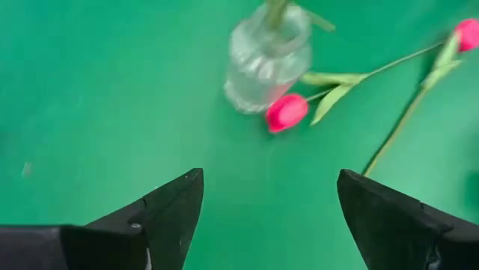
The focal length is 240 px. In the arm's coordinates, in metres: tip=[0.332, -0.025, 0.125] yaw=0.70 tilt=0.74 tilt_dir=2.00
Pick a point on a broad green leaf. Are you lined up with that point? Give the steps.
Broad green leaf: pixel (446, 56)
Where the gripper would land if lowered straight down: (221, 205)
Gap right in the image: about 0.307 m
Gap up in the image: about 0.202 m
Image right, in the arm's axes = (cos(yaw), sin(yaw)) = (cos(0.70), sin(0.70)) = (0.765, 0.644)
Image up, in the arm's axes = (-sin(yaw), cos(yaw)) = (-0.644, 0.765)
Move = gap right * image right + gap up * image up = 0.307 * (0.765, 0.644) + 0.202 * (-0.644, 0.765) = (0.105, 0.352) m
Target = tip + move = (0.332, -0.025) + (0.105, 0.352) = (0.437, 0.327) m
Distance to move = sqrt(0.105^2 + 0.352^2) = 0.367 m
Lined up (within 0.02 m)? 0.367 >= 0.02, so no
